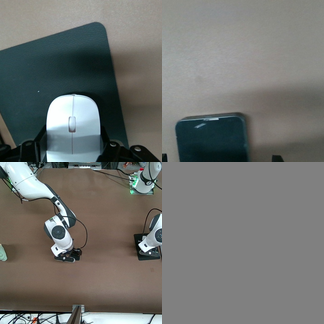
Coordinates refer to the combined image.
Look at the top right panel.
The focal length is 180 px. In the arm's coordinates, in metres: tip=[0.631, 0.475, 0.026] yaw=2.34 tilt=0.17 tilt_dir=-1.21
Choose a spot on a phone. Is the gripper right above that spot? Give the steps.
Phone: pixel (214, 155)
Spot straight below the gripper: (224, 152)
Error right in the picture ≈ -0.011 m
Error up in the picture ≈ -0.003 m
Picture right, in the arm's axes = (cos(yaw), sin(yaw)) = (cos(2.34), sin(2.34)) = (-0.696, 0.718)
Picture up, in the arm's axes = (-sin(yaw), cos(yaw)) = (-0.718, -0.696)
Move = error right × picture right + error up × picture up = -0.011 × (-0.696, 0.718) + (-0.003) × (-0.718, -0.696) = (0.010, -0.006) m
New position = tip + move = (0.631, 0.475) + (0.010, -0.006) = (0.641, 0.469) m
Distance to move = √(0.010² + (-0.006)²) = 0.012 m
Lined up (within 0.02 m)? 0.012 < 0.02, so yes
